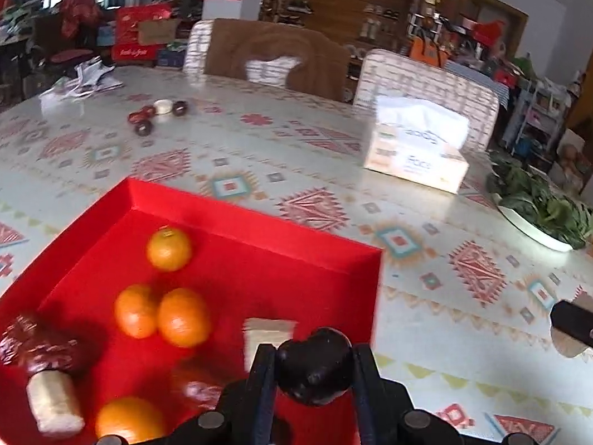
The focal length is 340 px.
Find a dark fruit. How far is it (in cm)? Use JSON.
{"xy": [314, 370], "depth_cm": 10.6}
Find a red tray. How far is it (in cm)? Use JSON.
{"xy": [254, 264], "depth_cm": 27.4}
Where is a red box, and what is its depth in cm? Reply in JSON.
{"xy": [127, 15], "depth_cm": 183.6}
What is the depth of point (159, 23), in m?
1.967
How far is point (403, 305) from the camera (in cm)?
28.0
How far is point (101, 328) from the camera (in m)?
0.199
